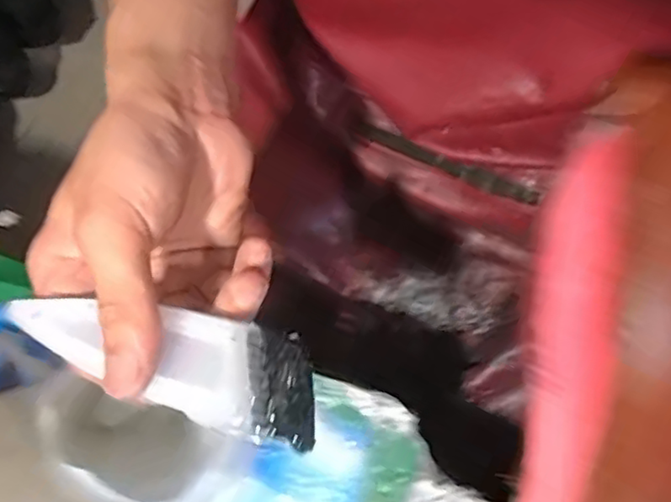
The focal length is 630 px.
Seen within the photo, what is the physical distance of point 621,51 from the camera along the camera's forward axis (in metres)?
0.316

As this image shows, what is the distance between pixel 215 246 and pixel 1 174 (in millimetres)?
1188

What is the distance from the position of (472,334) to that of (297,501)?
0.746 feet

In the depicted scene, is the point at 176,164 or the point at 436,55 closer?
the point at 176,164

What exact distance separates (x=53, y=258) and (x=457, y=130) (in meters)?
0.251

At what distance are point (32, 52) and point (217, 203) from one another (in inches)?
46.82

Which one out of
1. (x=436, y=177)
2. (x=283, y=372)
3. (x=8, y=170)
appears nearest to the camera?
(x=283, y=372)

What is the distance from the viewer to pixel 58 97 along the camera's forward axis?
54.30 inches

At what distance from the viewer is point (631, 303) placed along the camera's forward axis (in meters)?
0.221

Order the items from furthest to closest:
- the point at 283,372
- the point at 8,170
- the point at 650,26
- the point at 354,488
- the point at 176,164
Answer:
the point at 8,170 → the point at 354,488 → the point at 650,26 → the point at 176,164 → the point at 283,372

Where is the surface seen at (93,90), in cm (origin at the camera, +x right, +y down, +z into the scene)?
(-54.4, -36.2, 144.8)

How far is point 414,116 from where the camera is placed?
409 millimetres

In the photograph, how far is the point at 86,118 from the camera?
144.5cm

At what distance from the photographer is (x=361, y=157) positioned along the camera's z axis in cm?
48.8

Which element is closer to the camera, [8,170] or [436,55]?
[436,55]

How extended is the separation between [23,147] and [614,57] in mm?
1293

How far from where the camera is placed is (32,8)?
4.091 ft

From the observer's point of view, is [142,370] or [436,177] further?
[436,177]

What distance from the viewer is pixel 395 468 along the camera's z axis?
0.368 metres

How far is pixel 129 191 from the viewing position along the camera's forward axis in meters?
0.249

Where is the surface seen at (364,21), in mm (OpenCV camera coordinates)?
(17, -137, 375)

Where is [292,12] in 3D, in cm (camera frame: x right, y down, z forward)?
(-3.5, -19.6, 51.6)

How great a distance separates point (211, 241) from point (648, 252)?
0.624 feet
